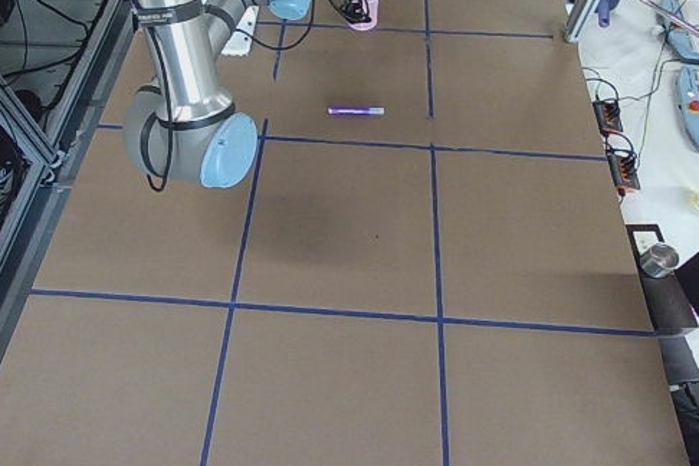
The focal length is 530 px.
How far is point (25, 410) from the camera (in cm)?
91.7
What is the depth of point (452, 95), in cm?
133.0
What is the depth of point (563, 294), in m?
1.037
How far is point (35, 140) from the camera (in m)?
2.033
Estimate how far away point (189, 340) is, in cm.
98.7
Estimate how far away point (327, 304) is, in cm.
102.2
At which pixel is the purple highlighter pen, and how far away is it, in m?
(335, 110), 1.290 m
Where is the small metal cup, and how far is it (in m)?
(659, 261), 1.085 m
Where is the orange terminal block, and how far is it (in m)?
(622, 164), 1.289 m
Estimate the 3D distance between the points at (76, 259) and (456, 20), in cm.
113.3
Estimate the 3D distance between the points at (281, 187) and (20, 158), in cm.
138.8
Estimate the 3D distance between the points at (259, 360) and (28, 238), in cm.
147.8
